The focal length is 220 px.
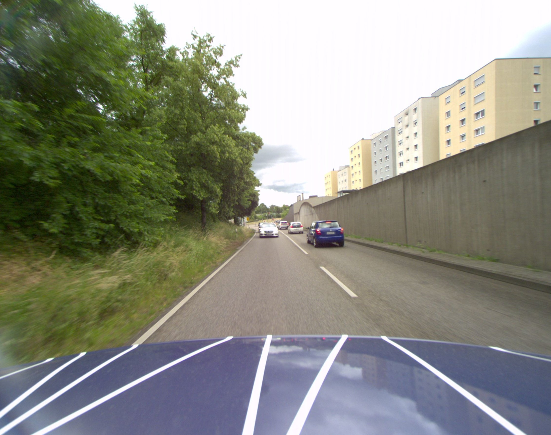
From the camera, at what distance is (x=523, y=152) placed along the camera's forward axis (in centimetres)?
546

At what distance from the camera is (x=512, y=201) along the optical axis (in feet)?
18.9

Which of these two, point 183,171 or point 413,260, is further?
point 183,171

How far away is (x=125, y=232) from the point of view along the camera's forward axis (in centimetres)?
642

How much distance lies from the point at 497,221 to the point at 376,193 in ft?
22.6

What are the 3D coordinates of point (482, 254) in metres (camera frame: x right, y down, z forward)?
(6.00, 1.09, 6.61)

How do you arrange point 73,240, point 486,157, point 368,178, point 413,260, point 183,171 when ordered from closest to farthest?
point 73,240, point 486,157, point 413,260, point 183,171, point 368,178

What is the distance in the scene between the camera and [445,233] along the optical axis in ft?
26.1

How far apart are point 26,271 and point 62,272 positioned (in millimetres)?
613

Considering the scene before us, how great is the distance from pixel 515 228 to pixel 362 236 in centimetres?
951

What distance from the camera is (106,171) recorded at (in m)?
5.20

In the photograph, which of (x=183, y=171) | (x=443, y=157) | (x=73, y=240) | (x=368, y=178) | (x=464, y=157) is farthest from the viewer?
(x=368, y=178)

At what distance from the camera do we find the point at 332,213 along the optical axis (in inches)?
884

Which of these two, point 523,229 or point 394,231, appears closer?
point 523,229

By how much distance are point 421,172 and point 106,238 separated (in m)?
11.1

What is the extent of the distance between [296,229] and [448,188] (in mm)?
18919

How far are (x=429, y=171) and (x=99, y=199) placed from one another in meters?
11.2

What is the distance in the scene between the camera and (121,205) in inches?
265

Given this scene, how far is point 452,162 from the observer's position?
750 centimetres

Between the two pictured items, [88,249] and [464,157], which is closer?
[88,249]

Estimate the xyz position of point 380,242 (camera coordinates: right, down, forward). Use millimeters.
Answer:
(5683, 1389, 12166)

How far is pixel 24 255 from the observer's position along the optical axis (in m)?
4.80

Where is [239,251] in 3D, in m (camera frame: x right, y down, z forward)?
(-2.08, 1.99, 12.70)
